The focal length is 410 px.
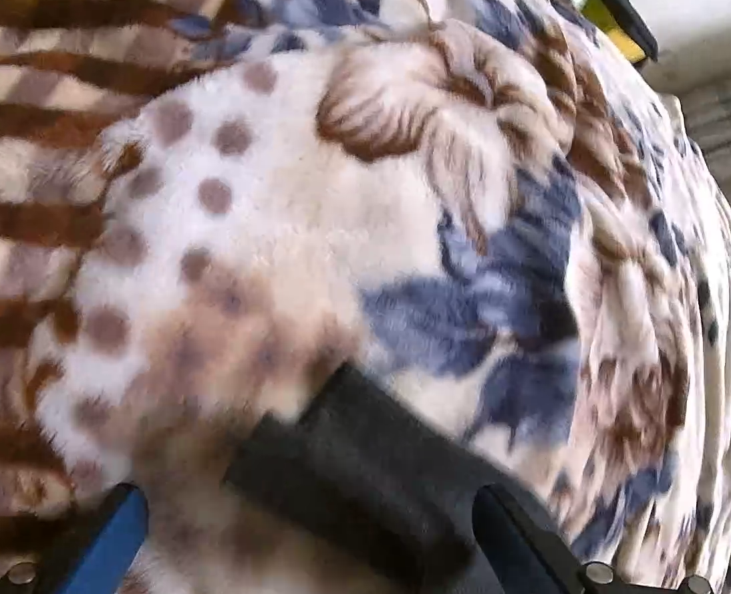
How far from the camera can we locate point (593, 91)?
0.767 ft

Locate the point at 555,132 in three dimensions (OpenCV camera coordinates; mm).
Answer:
(102, -90, 190)

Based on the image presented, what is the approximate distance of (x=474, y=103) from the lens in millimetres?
158

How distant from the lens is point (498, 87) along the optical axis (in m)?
0.167

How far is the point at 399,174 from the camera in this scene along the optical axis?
129 mm

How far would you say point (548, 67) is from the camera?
0.678 ft

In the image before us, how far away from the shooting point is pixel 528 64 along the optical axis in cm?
18.9

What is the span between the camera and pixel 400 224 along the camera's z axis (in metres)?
0.126

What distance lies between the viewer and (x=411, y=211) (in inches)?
5.08

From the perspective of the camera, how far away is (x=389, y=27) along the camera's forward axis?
0.153 meters

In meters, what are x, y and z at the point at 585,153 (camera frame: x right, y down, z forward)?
(0.132, -0.089, 0.209)

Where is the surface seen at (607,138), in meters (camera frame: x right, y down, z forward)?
(0.160, -0.110, 0.223)
